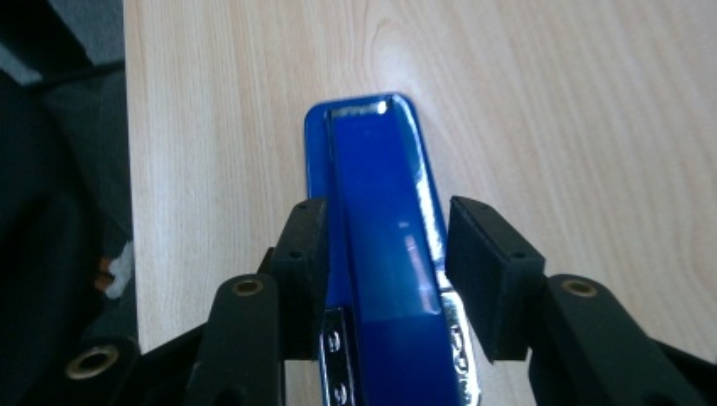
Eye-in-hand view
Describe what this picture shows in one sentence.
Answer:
A shiny blue object with silver metal parts, which looks like a stapler, lies on a light wood-grain table between the black fingers of a gripper.
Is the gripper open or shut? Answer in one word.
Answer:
Open
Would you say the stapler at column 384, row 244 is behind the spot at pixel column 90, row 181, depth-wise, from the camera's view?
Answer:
no
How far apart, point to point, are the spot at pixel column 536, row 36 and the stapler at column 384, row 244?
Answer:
It's about 13 cm.
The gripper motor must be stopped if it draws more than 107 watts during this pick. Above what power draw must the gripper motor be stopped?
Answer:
107 watts
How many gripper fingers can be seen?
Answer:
Two fingers
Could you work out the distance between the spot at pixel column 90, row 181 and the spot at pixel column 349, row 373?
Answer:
Around 21 cm.
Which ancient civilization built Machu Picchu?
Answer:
The Inca civilization built Machu Picchu in the 15th century.
